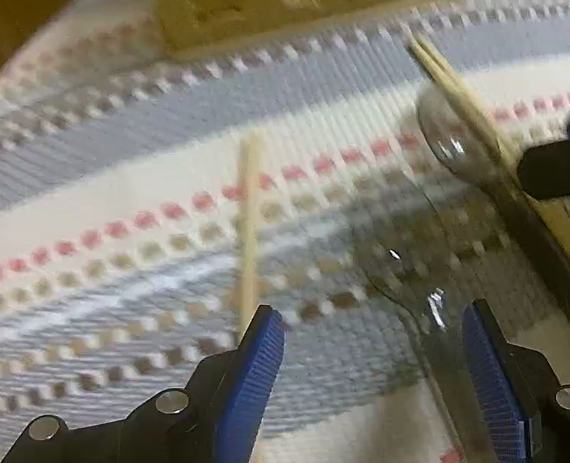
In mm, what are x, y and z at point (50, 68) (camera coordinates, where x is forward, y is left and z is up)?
(222, 139, 88)

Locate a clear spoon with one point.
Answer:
(419, 297)

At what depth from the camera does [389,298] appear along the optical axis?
162 mm

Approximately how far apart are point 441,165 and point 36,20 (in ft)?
1.354

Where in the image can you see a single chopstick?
(251, 304)

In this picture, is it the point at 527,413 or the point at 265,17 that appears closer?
the point at 527,413

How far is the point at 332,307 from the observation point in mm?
163

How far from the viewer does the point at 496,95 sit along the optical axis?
200 mm

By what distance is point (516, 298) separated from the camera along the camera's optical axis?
0.158 m

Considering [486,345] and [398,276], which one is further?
[398,276]

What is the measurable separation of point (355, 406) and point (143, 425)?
0.299ft

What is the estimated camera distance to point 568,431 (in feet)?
0.202

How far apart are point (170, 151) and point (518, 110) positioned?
0.167 metres

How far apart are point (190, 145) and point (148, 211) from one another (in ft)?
0.115

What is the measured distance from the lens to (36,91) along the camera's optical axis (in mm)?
216

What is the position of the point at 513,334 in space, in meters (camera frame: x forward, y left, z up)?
(0.152, -0.085, -0.041)

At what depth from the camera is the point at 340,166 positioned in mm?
186

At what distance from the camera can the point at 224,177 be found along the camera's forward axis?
0.187 meters

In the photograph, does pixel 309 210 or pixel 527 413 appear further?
pixel 309 210
